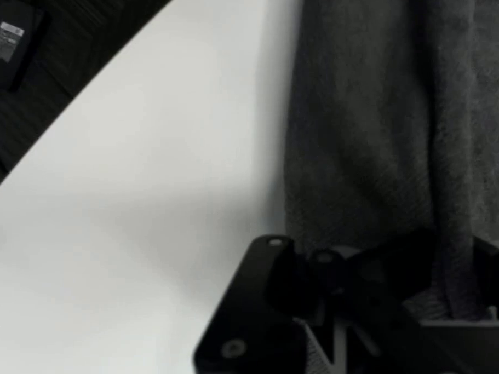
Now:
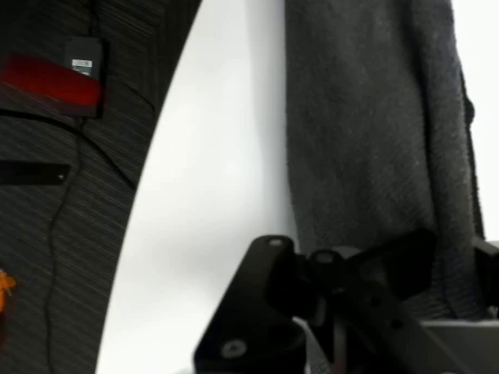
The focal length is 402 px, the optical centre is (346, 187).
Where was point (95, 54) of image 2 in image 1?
[31, 24]
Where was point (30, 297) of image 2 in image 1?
out of view
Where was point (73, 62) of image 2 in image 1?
[1, 25]
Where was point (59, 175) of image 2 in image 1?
out of view
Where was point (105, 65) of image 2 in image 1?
[38, 39]
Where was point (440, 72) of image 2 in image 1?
moved
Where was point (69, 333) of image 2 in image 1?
out of view
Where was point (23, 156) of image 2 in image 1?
out of view
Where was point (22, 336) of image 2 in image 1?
out of view
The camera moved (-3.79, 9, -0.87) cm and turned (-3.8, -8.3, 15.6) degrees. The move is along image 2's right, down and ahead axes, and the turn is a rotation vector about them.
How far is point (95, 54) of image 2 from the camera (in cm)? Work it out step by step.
Match in image 1: (31, 24)
Lens distortion: small
With the camera's turn undone = (31, 24) rotated by (3.8, 8.3, -15.6) degrees = (79, 88)
Parallax in y = 88 − 54 = 34 px
Pixels from centre = 88 − 187 = -99 px
Depth = (focal length × move down − pixels from centre × move ahead) ÷ parallax = (402 × 9 − (-99) × (-0.87)) ÷ 34 = (3618 − 86.13) ÷ 34 = 3531.87 ÷ 34 = 103.9 cm
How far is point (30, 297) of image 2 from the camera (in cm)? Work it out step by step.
Match in image 1: out of view, so can't triangulate
Estimated depth ≈ 108.7 cm
